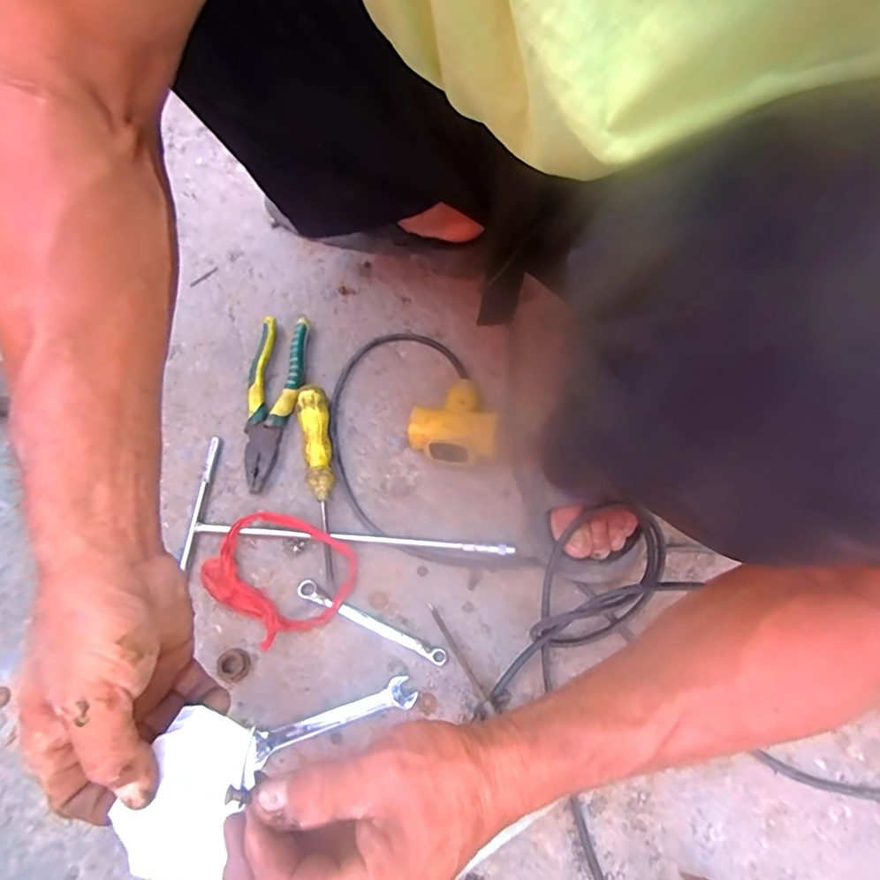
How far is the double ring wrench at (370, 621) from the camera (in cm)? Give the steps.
Edges: (298, 584), (447, 660)
Real span across the view ≈ 14.2 cm
Apparent span = √((447 - 298)² + (660 - 584)²) = 167 px
Focal length ≈ 530 px
Depth = focal length · real span / apparent span = 530 · 14.2 / 167 = 45.1 cm
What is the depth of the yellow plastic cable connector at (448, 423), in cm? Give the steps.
Edges: (408, 424), (497, 423)
Real span across the view ≈ 8.8 cm
Apparent span = √((497 - 408)² + (424 - 423)²) = 89 px
Depth = focal length · real span / apparent span = 530 · 8.8 / 89 = 52.4 cm
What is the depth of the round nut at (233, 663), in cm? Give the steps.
Edges: (233, 647), (233, 683)
Real span across the view ≈ 2.9 cm
Apparent span = 683 - 647 = 36 px
Depth = focal length · real span / apparent span = 530 · 2.9 / 36 = 42.7 cm
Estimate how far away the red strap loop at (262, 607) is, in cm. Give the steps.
Edges: (232, 523), (328, 622)
Real span across the view ≈ 12.0 cm
Apparent span = √((328 - 232)² + (622 - 523)²) = 138 px
Depth = focal length · real span / apparent span = 530 · 12.0 / 138 = 46.1 cm
